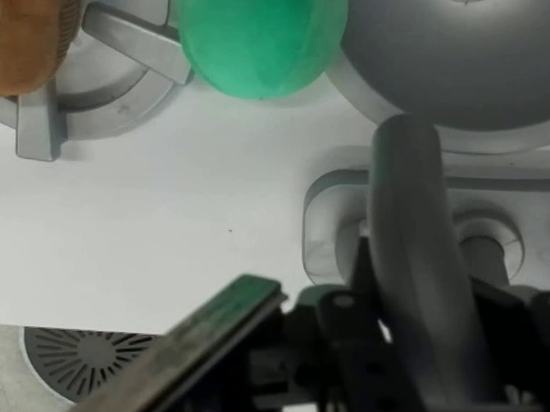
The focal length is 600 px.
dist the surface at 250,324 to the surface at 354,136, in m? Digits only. 0.194
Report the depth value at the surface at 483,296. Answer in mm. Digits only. 138
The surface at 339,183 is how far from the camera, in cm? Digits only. 29.4
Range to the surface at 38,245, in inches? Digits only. 13.5
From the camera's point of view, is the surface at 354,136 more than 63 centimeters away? No
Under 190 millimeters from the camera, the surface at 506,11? No
